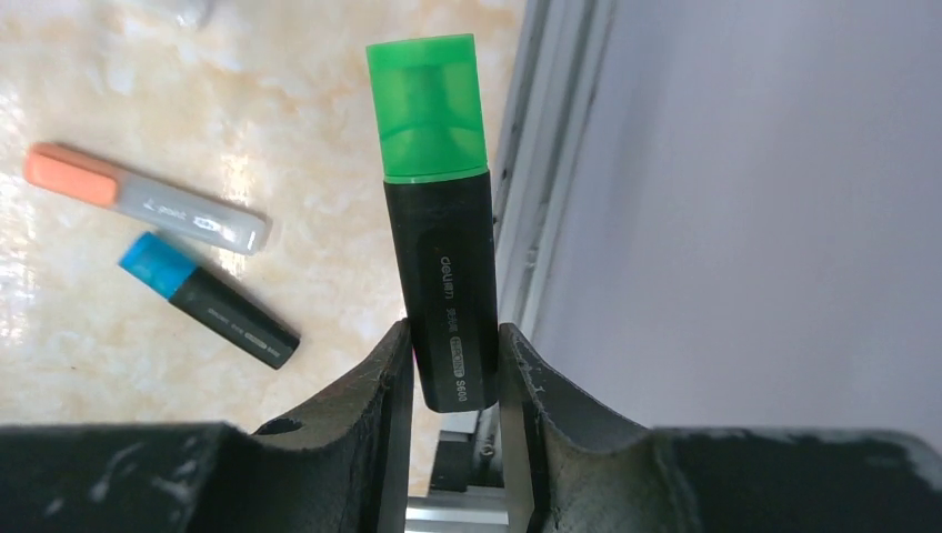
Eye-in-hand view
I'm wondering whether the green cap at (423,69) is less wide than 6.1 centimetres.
yes

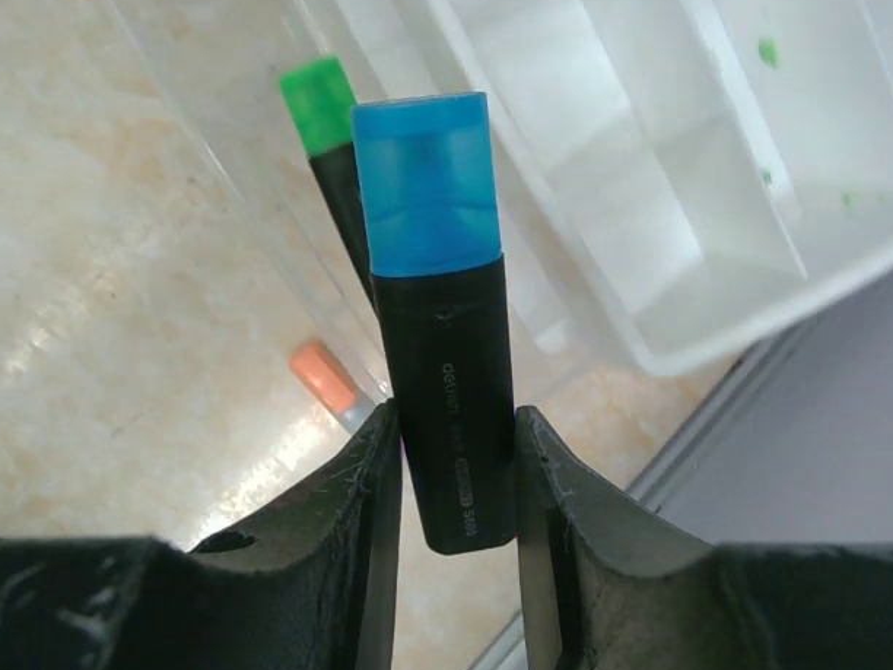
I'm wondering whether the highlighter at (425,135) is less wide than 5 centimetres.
yes

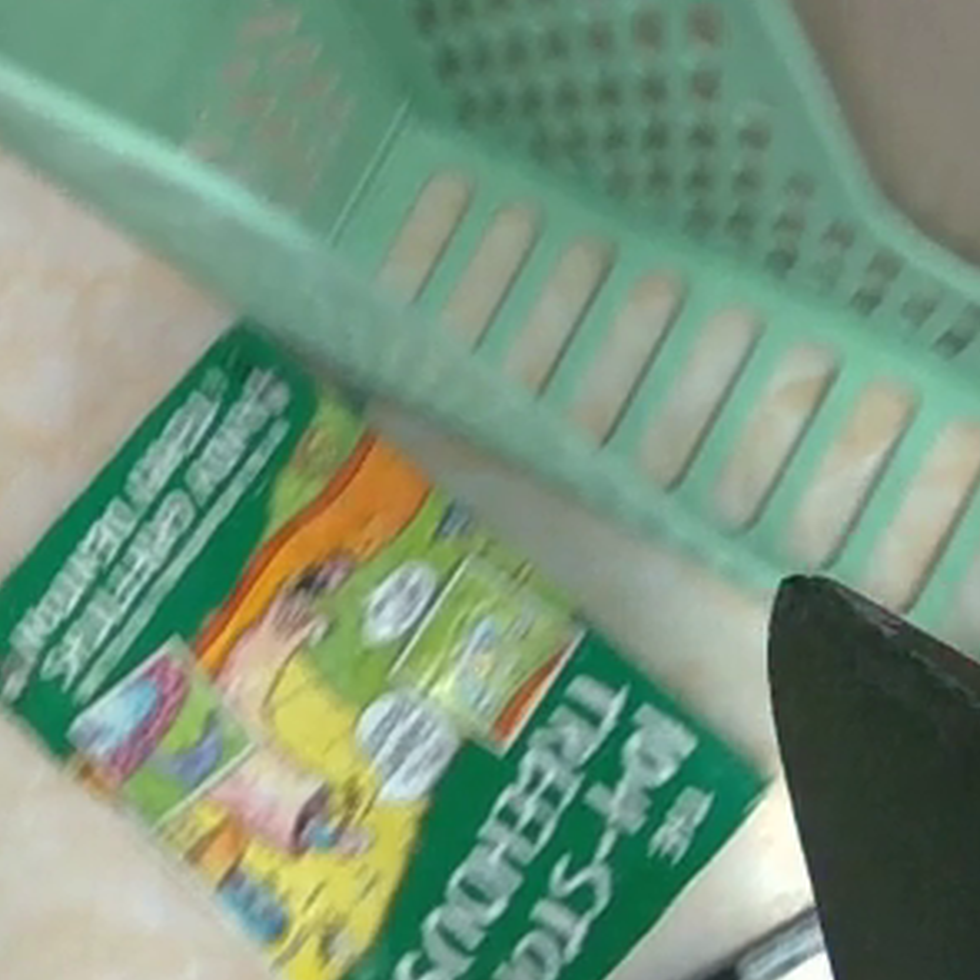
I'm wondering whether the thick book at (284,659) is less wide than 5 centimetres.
no

